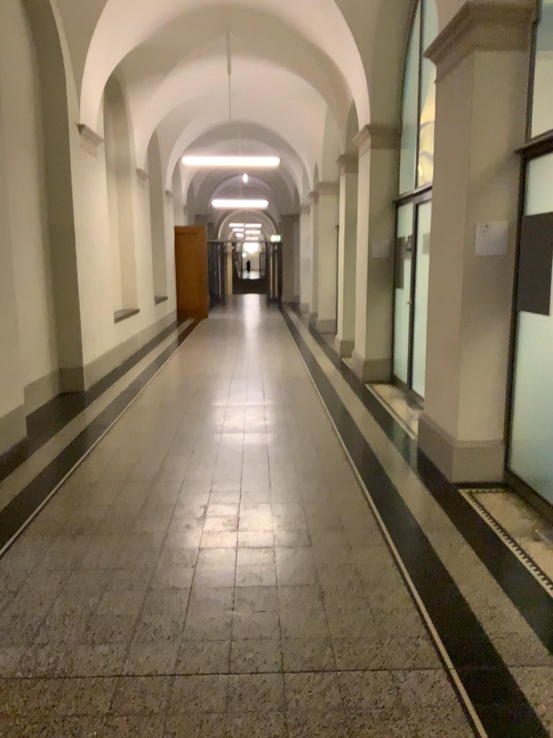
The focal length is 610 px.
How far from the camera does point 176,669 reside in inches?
90.4

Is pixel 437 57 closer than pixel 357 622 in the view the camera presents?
No

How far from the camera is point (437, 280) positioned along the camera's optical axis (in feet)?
13.7

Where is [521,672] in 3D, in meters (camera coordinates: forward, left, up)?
(2.28, -0.90, -1.13)

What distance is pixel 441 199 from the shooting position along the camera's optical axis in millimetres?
4121

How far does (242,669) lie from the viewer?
2.30 meters

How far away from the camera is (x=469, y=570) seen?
299cm

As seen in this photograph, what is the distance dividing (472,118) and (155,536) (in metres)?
3.19

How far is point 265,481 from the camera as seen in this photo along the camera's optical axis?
4211mm

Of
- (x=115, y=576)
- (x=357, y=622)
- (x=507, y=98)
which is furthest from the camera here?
(x=507, y=98)

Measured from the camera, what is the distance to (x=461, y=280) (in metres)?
4.06

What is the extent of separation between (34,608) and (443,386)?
2887mm

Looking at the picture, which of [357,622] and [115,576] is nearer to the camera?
[357,622]

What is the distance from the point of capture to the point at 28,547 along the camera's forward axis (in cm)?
326

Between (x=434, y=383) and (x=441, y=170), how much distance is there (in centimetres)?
146

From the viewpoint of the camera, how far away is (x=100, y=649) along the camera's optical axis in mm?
2418

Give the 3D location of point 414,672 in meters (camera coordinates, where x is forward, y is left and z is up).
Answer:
(2.28, -0.51, -1.13)

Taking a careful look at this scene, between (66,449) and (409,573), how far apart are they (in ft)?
10.0

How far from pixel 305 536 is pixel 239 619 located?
2.84 ft

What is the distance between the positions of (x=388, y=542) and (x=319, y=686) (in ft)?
4.00

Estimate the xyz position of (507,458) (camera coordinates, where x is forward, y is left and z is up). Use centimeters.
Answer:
(433, -162, -65)

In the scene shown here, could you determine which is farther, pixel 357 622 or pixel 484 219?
pixel 484 219

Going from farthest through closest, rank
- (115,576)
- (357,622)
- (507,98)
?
(507,98) → (115,576) → (357,622)
